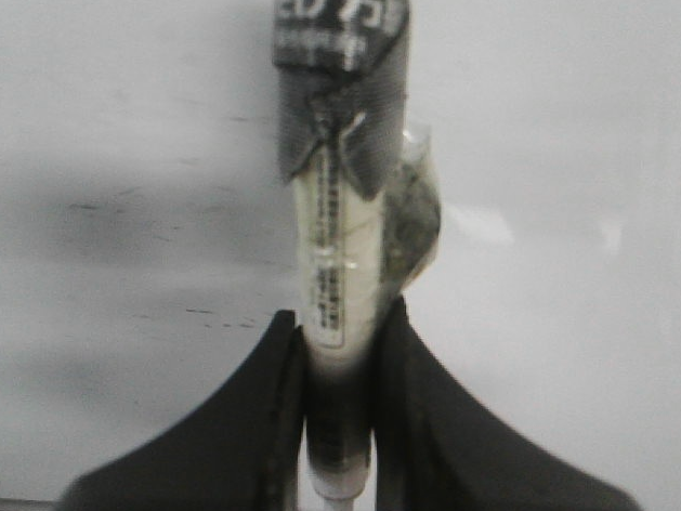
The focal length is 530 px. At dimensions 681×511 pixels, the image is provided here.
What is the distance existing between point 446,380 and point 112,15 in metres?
0.11

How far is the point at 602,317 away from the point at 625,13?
97 mm

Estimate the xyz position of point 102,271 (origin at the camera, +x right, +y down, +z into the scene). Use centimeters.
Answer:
(-7.6, 0.5, 17.1)

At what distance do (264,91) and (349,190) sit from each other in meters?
0.06

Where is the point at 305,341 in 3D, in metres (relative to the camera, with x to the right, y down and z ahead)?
(-0.007, 0.017, 0.108)

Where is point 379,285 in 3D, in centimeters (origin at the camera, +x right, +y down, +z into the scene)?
(0.8, 0.6, 10.2)

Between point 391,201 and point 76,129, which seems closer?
point 391,201

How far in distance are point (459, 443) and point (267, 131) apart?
95mm

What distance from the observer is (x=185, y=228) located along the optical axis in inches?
6.22

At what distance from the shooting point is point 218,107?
13.3 cm

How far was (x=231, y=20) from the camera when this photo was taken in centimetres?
11.9

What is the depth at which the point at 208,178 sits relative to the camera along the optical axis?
0.479ft

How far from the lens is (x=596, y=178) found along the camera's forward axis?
140 mm

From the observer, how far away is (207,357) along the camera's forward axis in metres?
0.20

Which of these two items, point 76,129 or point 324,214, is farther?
point 76,129

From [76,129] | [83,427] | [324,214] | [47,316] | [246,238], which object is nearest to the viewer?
[324,214]

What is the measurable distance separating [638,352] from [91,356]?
19.3 centimetres

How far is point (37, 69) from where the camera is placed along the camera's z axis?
12.9cm

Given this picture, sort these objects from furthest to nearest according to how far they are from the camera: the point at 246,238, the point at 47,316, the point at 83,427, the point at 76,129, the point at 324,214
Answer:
the point at 83,427 → the point at 47,316 → the point at 246,238 → the point at 76,129 → the point at 324,214

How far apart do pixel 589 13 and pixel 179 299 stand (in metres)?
0.14

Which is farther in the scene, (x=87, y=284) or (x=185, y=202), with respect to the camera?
(x=87, y=284)

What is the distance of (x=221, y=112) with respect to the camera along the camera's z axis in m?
0.13

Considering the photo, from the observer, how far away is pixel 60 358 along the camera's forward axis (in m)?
0.20
